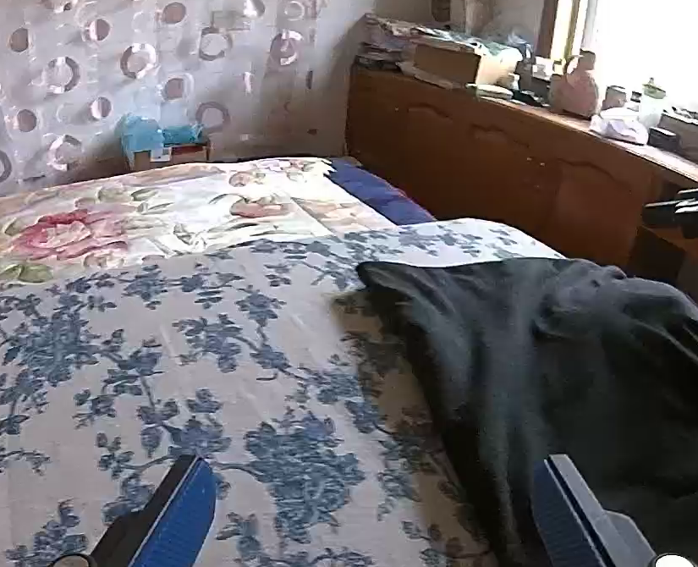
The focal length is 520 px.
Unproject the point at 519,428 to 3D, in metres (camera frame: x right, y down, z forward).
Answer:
(0.082, 0.068, 0.234)

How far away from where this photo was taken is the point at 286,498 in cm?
20.3

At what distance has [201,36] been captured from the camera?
69.72 inches

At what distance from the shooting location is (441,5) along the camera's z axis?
6.658ft

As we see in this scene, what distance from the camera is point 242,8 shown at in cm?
178.6

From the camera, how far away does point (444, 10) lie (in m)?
2.025

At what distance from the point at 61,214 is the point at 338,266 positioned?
970 millimetres

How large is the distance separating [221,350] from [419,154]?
5.539 feet

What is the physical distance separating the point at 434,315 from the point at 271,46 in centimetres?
190.3

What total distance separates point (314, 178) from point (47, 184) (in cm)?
108.8

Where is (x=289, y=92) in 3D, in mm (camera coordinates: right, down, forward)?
(-245, -783, 2044)

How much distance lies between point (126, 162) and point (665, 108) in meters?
1.886

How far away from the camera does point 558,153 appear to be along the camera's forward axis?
1.381 metres

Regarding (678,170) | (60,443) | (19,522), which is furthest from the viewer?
(678,170)

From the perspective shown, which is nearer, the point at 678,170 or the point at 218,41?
the point at 678,170

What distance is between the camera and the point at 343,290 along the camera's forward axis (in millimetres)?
361

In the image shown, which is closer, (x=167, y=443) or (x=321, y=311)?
(x=167, y=443)

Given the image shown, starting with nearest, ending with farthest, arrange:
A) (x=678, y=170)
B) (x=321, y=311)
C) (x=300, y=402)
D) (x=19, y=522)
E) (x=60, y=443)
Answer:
(x=19, y=522) < (x=60, y=443) < (x=300, y=402) < (x=321, y=311) < (x=678, y=170)

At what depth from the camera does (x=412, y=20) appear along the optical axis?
6.951ft

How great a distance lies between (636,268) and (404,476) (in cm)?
130.0

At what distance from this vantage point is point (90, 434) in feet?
0.725

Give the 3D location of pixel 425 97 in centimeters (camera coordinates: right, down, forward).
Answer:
(26.6, -67.1, 179.3)
